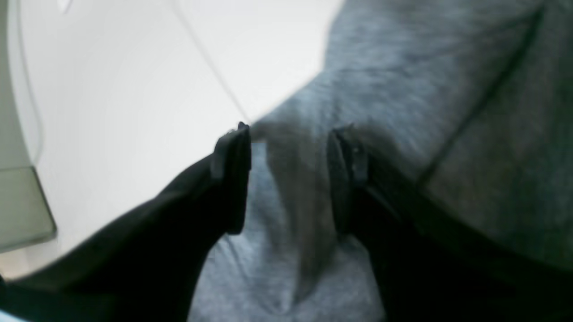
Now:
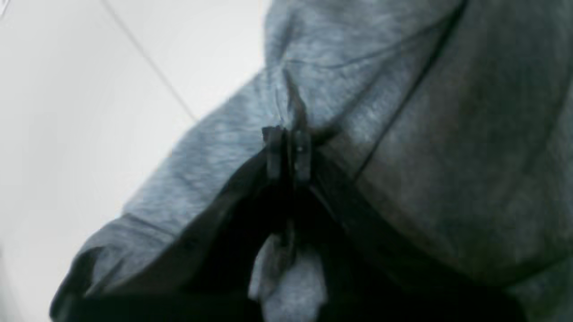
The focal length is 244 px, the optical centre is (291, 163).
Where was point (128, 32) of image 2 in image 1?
[189, 37]
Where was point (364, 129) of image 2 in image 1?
[428, 131]
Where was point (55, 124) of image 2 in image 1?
[124, 122]
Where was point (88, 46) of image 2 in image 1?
[154, 51]
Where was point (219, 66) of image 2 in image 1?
[273, 67]
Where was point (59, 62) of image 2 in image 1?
[129, 66]
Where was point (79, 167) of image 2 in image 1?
[142, 161]
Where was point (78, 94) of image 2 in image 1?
[144, 95]
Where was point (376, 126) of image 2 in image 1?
[442, 129]
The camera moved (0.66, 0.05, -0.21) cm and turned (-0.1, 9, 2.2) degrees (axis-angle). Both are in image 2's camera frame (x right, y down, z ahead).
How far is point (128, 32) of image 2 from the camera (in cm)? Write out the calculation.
In image 1: (189, 37)
Lens distortion: small
Corrected for the turn = (189, 37) rotated by (0.1, -9, -2.2) degrees = (135, 31)
Parallax in x = 135 − 128 = 7 px, too small to triangulate
Estimated depth ≈ 16.0 cm
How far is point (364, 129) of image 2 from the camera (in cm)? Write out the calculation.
In image 1: (428, 131)
Lens distortion: small
Corrected for the turn = (428, 131) rotated by (0.1, -9, -2.2) degrees = (380, 129)
Parallax in x = 380 − 364 = 16 px
Pixels from centre = 380 − 291 = 89 px
Depth = (focal length × move right − pixels from centre × move ahead) ÷ parallax = (244 × 0.66 − 89 × (-0.21)) ÷ 16 = (161.04 − (-18.69)) ÷ 16 = 179.73 ÷ 16 = 11.2 cm
